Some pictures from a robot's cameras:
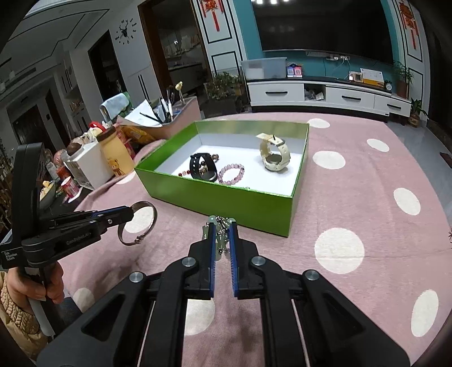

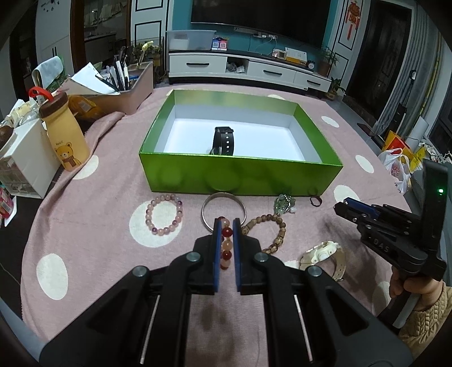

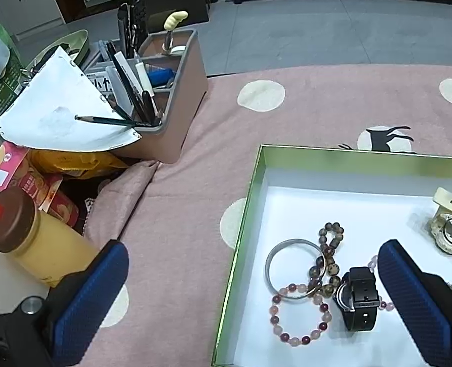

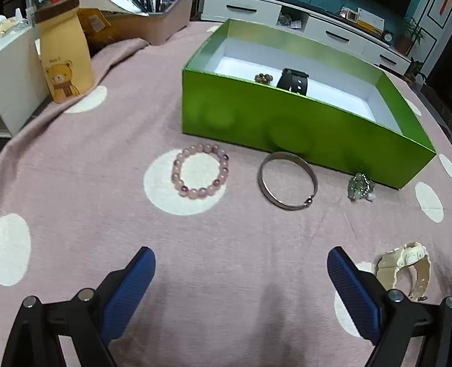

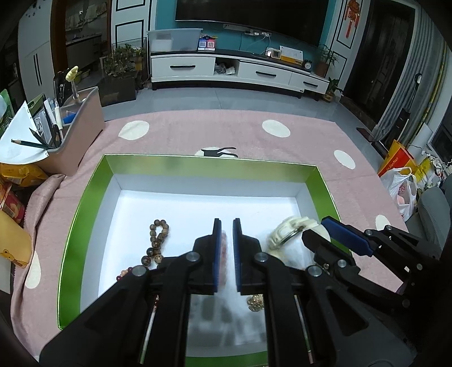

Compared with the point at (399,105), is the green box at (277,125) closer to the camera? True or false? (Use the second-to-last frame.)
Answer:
true
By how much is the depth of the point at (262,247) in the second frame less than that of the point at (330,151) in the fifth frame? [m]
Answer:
0.171 m
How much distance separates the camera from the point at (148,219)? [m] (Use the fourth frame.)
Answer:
0.169 m
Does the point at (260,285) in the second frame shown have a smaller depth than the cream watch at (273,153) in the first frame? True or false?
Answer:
true
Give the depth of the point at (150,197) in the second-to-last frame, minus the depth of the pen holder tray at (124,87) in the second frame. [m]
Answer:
-0.160 m
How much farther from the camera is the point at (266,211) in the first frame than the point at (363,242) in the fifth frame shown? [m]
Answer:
0.092 m
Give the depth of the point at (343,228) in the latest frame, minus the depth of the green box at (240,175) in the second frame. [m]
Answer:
-0.094 m
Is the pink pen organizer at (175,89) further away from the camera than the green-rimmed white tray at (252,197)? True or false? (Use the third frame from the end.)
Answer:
true
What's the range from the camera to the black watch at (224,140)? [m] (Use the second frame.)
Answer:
0.237 m
